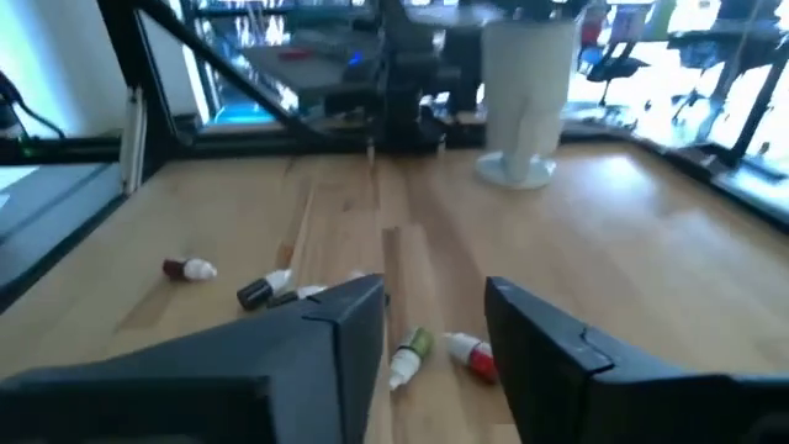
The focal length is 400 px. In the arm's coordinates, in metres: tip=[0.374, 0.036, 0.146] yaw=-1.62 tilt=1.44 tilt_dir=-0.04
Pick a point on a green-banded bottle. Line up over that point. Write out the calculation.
Green-banded bottle: at (409, 353)
Spot straight below the gripper: below the picture
Offset right in the picture ≈ -0.012 m
Offset up in the picture ≈ 0.108 m
Picture right, in the arm's axes = (cos(yaw), sin(yaw)) = (cos(-1.62), sin(-1.62)) = (-0.049, -0.999)
Picture up, in the arm's axes = (-sin(yaw), cos(yaw)) = (0.999, -0.049)
Move = offset right × picture right + offset up × picture up = -0.012 × (-0.049, -0.999) + 0.108 × (0.999, -0.049) = (0.108, 0.007) m
Goal = tip + move = (0.374, 0.036) + (0.108, 0.007) = (0.482, 0.043) m
Length of the move = √(0.108² + 0.007²) = 0.108 m
Lined up before moving (within 0.02 m)? 0.108 ≥ 0.02, so no
